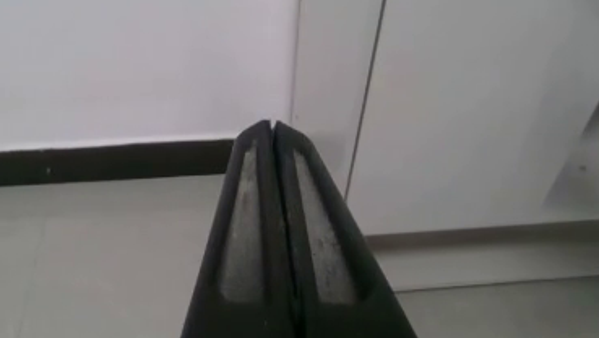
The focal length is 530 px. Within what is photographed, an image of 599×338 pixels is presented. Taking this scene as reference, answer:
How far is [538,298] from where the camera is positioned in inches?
26.15

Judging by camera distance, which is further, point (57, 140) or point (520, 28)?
point (57, 140)

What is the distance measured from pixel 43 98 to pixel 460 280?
1.780 feet

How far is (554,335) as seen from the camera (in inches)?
24.93

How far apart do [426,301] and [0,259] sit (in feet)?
1.66

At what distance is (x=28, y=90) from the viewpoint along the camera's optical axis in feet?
1.95

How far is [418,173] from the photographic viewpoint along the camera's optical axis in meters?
0.49

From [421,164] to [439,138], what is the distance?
3.0 centimetres

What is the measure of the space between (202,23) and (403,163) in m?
0.28

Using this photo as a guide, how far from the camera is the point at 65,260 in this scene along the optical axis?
1.990ft

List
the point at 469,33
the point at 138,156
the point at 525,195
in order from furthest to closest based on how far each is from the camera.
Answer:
the point at 138,156
the point at 525,195
the point at 469,33

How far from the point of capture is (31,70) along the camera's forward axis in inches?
22.82

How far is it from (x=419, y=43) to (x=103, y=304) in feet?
1.42

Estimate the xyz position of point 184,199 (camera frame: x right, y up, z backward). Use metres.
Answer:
(-0.155, -0.040, -0.692)

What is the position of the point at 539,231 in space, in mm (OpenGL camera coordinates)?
(293, -77, -704)

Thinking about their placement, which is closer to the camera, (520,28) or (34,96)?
(520,28)

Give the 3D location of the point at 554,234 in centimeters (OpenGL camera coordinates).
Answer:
(31.2, -8.1, -70.7)

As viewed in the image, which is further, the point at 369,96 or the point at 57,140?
the point at 57,140

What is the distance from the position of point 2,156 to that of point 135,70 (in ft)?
0.70

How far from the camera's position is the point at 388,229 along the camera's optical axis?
21.37 inches

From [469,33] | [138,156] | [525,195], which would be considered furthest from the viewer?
[138,156]

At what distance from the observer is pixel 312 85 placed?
568mm

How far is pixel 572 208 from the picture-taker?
1.973ft
